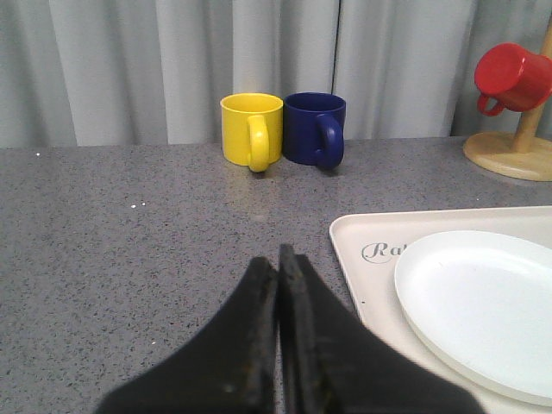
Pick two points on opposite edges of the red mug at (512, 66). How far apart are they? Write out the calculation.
Physical size ≈ 8.5 cm
Edges: (510, 43), (517, 110)
Size in pixels = √((517 − 510)² + (110 − 43)²) = 67 px
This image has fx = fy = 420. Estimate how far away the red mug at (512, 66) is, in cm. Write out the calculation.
Distance = focal length × physical size / size in pixels = 420 × 8.5 / 67 = 53.3 cm
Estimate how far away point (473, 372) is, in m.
0.29
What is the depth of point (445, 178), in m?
0.57
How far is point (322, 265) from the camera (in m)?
0.41
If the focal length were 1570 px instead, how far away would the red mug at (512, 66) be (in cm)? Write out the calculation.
Distance = focal length × physical size / size in pixels = 1570 × 8.5 / 67 = 199.2 cm
